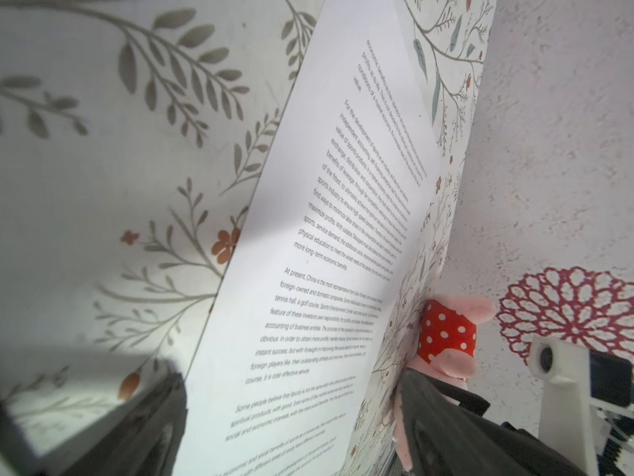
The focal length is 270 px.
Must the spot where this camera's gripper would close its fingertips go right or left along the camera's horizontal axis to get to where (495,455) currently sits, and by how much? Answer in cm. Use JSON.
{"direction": "right", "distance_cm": 4.7}

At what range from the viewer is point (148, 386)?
0.273 feet

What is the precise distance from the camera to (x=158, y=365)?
8.4 cm

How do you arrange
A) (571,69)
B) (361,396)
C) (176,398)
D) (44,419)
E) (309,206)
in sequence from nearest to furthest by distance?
1. (44,419)
2. (176,398)
3. (309,206)
4. (361,396)
5. (571,69)

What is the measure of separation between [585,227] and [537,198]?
0.055m

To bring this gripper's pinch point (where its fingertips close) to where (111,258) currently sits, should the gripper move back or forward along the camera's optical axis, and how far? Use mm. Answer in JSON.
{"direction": "back", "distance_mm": 28}

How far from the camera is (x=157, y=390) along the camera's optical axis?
0.086m

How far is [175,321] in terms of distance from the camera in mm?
86

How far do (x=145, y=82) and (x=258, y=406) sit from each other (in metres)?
0.136

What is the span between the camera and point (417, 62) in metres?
0.185

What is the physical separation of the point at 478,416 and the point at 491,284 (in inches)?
10.26

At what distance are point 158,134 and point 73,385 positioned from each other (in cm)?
6.7

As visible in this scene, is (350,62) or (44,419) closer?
(44,419)

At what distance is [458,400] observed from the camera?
0.270 metres

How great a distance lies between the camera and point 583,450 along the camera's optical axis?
0.186m

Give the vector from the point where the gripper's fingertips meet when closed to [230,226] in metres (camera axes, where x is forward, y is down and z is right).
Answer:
(0.000, -0.054, -0.024)

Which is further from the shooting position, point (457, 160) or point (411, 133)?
point (457, 160)

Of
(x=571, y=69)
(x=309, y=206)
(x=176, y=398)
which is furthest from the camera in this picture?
(x=571, y=69)

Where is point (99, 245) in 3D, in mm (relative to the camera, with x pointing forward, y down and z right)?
(64, 2, -56)

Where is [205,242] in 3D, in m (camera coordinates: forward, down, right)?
(0.088, 0.001, -0.039)

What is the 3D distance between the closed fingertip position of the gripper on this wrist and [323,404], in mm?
117

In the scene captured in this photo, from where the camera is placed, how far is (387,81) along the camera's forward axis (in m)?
0.160

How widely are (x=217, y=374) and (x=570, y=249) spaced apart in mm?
444

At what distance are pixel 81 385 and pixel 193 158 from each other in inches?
2.61

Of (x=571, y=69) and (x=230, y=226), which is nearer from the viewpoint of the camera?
(x=230, y=226)

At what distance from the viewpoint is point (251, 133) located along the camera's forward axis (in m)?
0.093

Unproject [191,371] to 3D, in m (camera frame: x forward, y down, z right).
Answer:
(0.095, 0.046, -0.047)
